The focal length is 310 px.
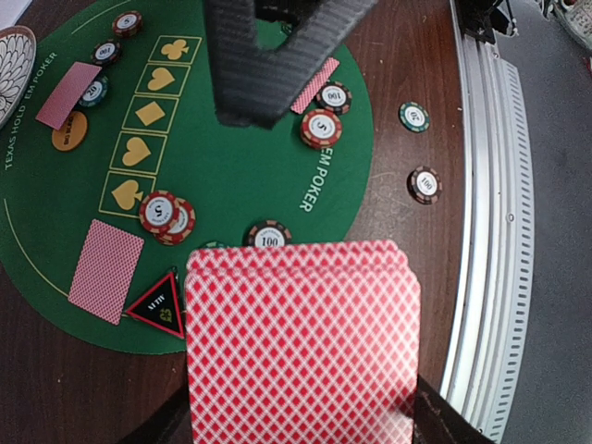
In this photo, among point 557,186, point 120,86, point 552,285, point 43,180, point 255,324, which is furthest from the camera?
point 557,186

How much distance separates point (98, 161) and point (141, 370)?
215 mm

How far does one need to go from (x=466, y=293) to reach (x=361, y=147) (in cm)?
20.2

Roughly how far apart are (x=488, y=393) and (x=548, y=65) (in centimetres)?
59.5

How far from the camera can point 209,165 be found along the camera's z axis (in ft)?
0.947

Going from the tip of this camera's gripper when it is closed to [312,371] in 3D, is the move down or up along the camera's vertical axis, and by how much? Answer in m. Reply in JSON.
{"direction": "up", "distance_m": 0.017}

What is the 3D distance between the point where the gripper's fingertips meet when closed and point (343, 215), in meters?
0.224

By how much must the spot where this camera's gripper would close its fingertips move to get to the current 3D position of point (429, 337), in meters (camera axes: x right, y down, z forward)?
(0.133, 0.060, 0.209)

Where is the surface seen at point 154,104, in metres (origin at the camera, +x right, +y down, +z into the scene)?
(-0.159, -0.135, 0.288)

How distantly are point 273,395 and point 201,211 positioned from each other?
0.771 feet

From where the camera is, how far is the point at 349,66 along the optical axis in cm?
33.2

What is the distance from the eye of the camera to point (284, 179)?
0.299 metres

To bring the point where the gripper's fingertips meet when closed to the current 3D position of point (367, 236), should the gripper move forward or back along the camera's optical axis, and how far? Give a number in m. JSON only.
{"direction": "forward", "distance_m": 0.214}

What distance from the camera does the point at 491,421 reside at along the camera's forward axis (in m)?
0.296

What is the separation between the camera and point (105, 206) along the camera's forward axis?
10.47 inches

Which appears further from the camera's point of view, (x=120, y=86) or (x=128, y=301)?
(x=120, y=86)

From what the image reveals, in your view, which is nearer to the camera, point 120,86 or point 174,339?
point 174,339

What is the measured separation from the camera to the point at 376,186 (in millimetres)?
316

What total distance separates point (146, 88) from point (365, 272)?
1.078 feet

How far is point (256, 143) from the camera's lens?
0.983 feet

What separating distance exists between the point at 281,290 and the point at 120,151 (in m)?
0.287

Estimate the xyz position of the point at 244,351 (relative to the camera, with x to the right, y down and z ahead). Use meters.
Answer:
(-0.015, 0.030, 0.073)

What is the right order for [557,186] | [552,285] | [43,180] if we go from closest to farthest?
[43,180]
[552,285]
[557,186]

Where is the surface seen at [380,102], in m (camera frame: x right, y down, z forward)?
(0.089, -0.150, 0.333)

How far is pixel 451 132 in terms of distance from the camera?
1.131 feet

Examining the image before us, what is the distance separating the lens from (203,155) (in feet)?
0.948
